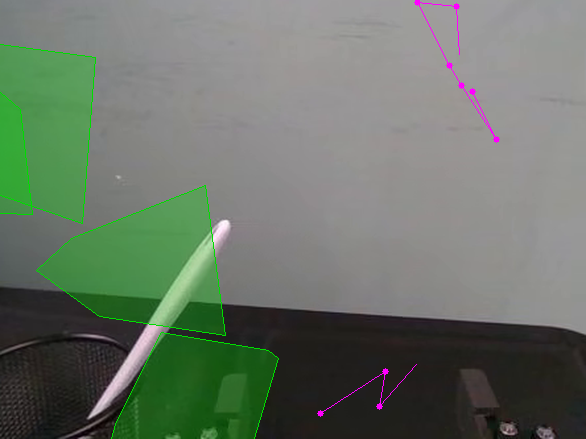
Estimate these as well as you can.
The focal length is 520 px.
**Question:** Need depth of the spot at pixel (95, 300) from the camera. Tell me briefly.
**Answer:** Roughly 0.526 m from the viewpoint.

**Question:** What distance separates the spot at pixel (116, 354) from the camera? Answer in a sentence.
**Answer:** The camera is 0.291 m from the spot at pixel (116, 354).

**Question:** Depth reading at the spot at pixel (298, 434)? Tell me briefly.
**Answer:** 0.381 m, roughly.

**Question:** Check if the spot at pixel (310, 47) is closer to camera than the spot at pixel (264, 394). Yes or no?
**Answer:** no

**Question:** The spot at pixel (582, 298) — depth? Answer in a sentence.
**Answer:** The camera is 0.832 m from the spot at pixel (582, 298).

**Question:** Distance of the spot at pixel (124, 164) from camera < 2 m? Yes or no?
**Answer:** yes

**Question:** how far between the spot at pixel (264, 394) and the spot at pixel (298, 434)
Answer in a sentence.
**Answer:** I'd say 0.047 m.

